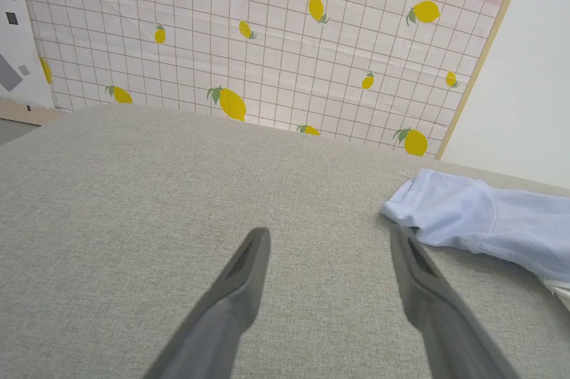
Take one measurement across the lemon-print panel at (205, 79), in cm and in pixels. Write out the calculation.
True size: about 124.4 cm
Endpoints: (53, 79), (470, 79)
Apparent size = 470 - 53 = 417 px
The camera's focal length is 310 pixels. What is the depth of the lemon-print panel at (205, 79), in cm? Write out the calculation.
Distance = focal length * true size / apparent size = 310 * 124.4 / 417 = 92.5 cm
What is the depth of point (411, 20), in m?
0.793
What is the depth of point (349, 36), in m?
0.819
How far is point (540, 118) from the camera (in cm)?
109.4
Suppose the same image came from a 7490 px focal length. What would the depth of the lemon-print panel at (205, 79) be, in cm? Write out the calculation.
Distance = focal length * true size / apparent size = 7490 * 124.4 / 417 = 2234.4 cm
